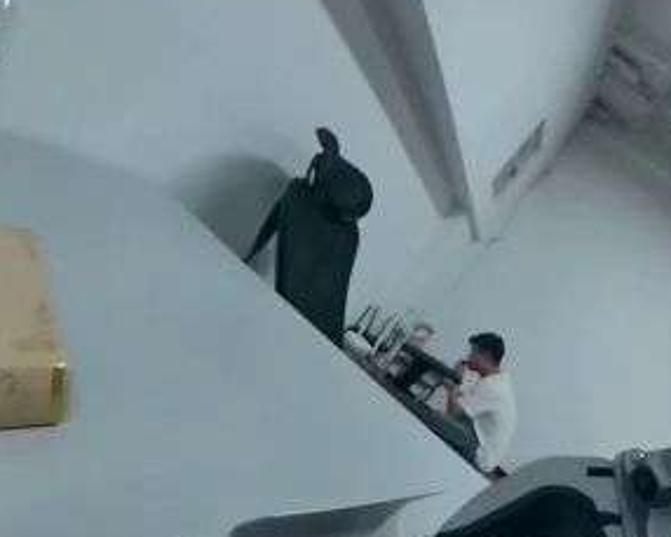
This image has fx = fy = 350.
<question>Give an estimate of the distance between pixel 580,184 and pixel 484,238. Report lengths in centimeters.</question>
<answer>97.5 cm</answer>
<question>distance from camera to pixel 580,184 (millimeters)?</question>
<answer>2610 mm</answer>
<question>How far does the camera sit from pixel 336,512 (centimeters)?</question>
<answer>16.5 cm</answer>
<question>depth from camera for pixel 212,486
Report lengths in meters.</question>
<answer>0.201 m</answer>
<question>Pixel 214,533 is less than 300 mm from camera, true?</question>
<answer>yes</answer>
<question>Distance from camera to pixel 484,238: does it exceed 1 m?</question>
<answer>yes</answer>
